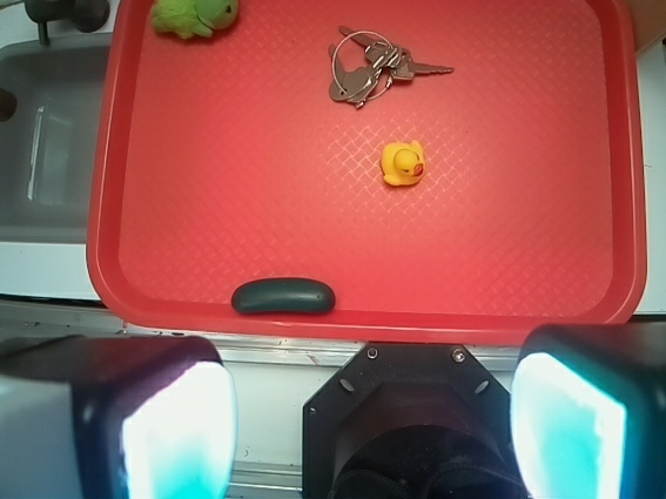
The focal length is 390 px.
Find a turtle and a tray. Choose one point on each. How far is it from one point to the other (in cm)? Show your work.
Turtle: pixel (194, 6), depth ≈ 29.5 cm
Tray: pixel (611, 170), depth ≈ 29.3 cm
Offset in the image plane ≈ 35.2 cm
Depth offset = 29.5 - 29.3 = 0.2 cm
Total distance = √(offset in the image plane² + depth offset²) = √(35.2² + 0.2²) = 35.2 cm
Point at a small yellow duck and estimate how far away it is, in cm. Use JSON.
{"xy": [402, 162], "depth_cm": 28.0}
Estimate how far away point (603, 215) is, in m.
0.29
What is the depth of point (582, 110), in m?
0.30
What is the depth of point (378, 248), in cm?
29.3
